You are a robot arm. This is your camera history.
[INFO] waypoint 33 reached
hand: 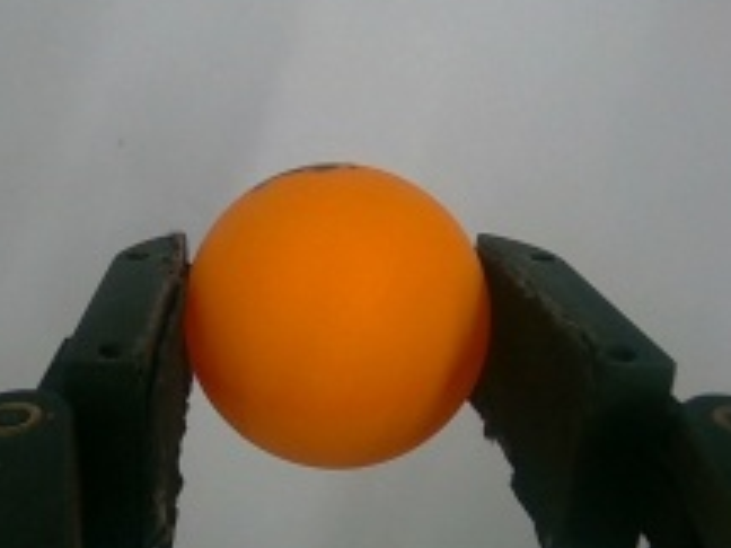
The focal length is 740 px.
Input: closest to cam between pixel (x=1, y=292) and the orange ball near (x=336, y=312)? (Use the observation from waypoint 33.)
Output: orange ball near (x=336, y=312)
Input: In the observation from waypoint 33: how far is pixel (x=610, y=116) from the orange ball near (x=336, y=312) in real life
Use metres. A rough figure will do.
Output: 0.19
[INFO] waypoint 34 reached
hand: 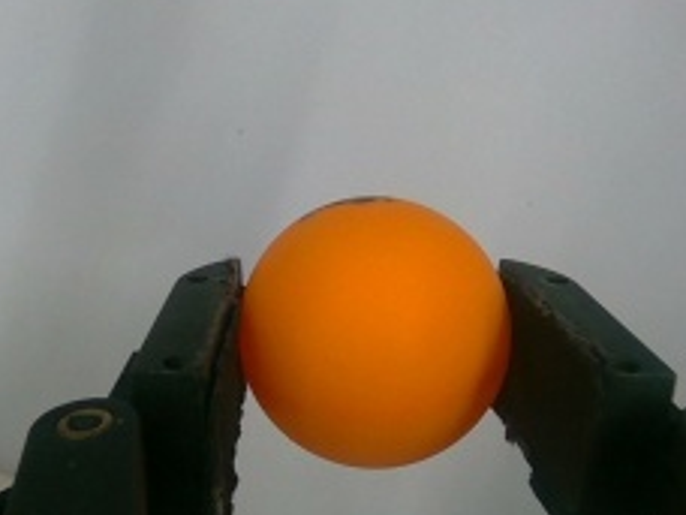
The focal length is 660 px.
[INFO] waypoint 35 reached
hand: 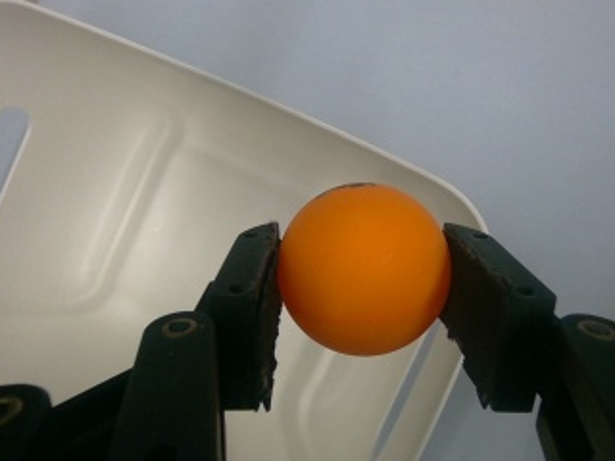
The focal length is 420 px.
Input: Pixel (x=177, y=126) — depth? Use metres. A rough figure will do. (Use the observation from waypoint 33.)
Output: 0.23
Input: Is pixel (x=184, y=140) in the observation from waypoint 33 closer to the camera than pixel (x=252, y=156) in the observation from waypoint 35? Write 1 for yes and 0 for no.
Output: 1
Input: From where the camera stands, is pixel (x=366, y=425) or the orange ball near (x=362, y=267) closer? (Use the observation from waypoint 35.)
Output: orange ball near (x=362, y=267)
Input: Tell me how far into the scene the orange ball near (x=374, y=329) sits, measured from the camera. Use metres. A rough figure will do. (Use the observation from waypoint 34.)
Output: 0.08
